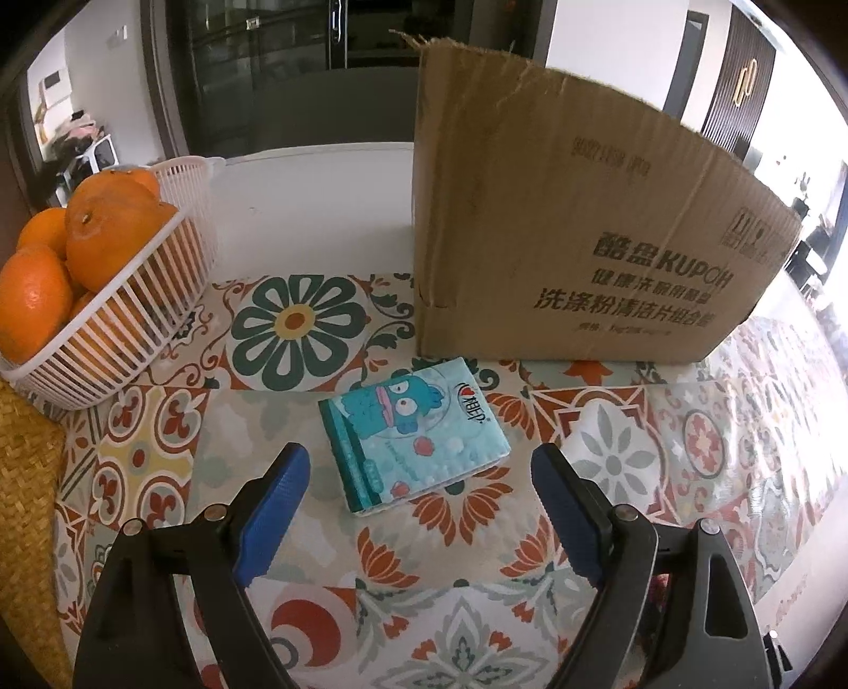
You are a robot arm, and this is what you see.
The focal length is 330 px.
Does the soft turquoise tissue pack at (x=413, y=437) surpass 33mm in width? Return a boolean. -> true
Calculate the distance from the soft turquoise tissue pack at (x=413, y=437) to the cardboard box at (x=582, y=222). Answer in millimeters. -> 108mm
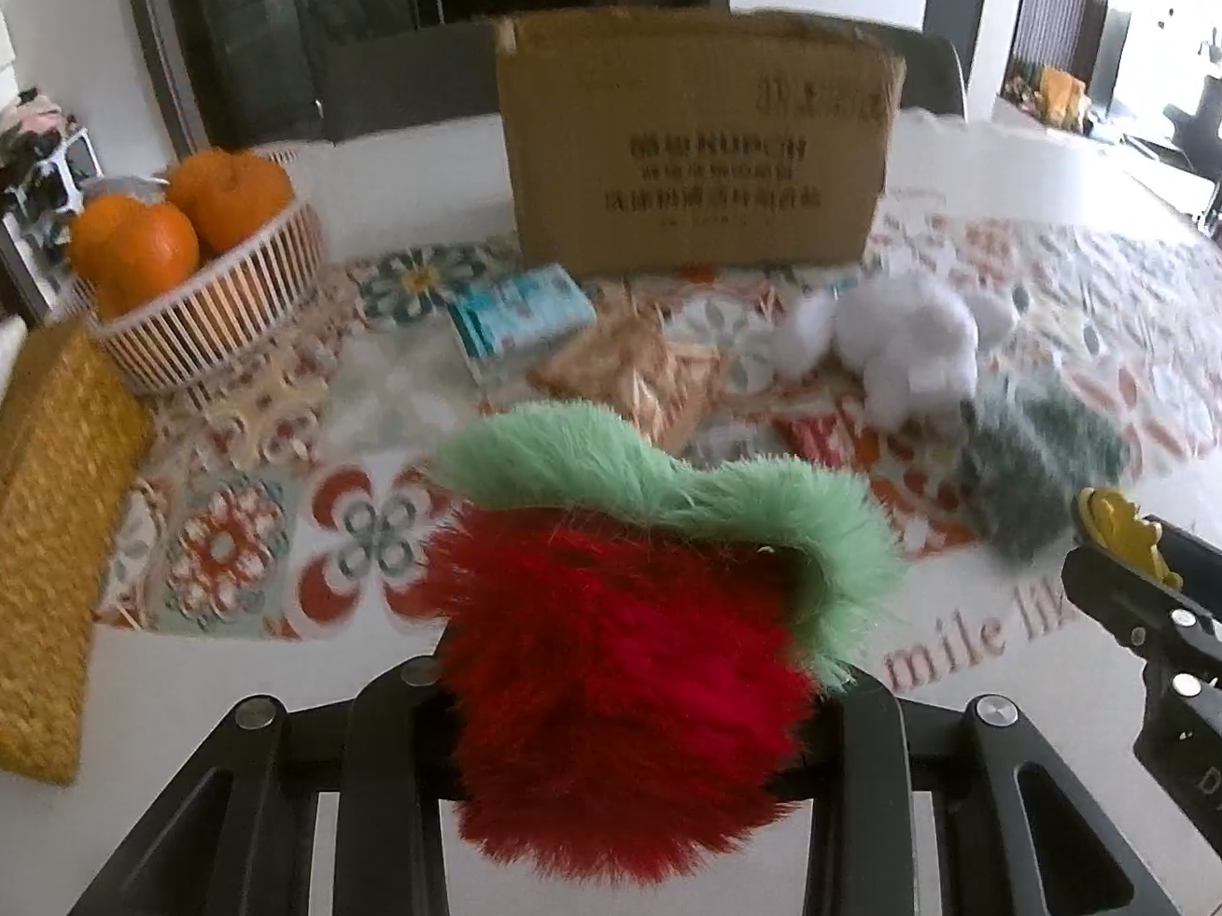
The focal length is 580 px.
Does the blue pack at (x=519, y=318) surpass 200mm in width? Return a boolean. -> false
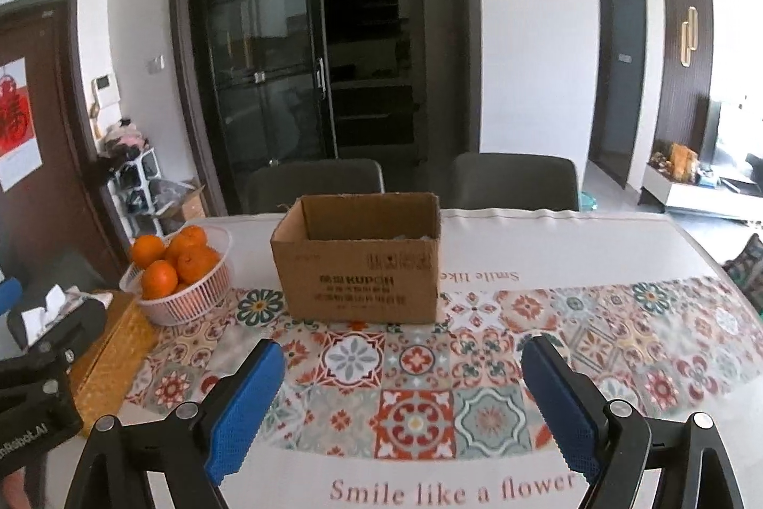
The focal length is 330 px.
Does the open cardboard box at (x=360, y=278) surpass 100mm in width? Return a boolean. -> true
